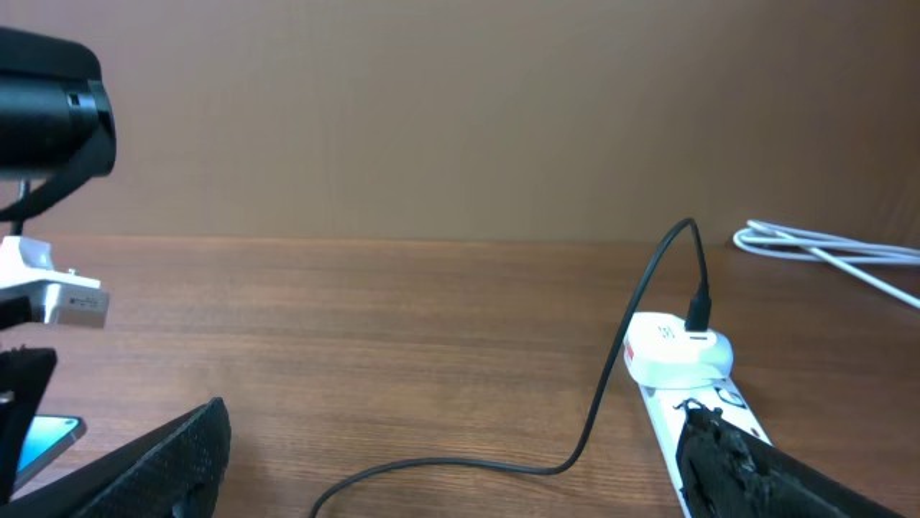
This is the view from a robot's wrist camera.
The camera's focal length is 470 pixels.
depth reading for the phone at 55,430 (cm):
29.1
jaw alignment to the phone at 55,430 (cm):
left 25.2, then down 14.9
